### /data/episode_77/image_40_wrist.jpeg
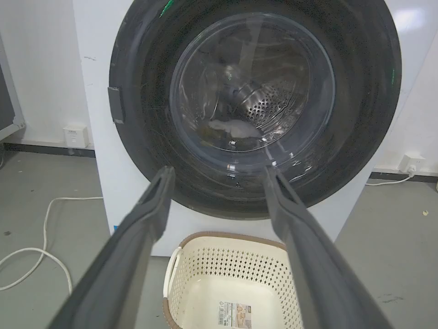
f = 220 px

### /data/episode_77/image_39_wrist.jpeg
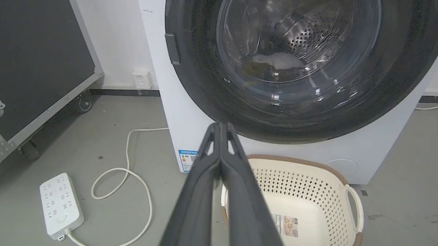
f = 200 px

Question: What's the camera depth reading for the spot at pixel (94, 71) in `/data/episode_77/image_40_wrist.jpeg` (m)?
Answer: approximately 0.380 meters

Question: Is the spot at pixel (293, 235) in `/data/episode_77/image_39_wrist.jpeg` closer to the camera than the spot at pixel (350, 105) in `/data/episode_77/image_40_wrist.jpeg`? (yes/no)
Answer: no

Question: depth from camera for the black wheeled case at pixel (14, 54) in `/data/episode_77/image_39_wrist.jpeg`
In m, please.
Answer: approximately 0.674 meters

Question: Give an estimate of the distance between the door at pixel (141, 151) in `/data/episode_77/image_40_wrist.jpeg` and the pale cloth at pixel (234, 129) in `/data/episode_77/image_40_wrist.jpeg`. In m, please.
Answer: approximately 0.197 meters

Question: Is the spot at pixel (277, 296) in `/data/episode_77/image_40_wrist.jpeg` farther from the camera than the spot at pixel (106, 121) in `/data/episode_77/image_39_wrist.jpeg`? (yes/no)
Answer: no

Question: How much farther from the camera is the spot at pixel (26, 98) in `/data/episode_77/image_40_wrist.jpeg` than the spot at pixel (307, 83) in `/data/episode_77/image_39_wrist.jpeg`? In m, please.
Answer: 0.487 meters

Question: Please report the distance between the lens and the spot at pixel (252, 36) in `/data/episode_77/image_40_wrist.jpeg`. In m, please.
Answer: approximately 0.375 meters

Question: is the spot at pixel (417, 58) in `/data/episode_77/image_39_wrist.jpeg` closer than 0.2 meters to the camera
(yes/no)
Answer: no

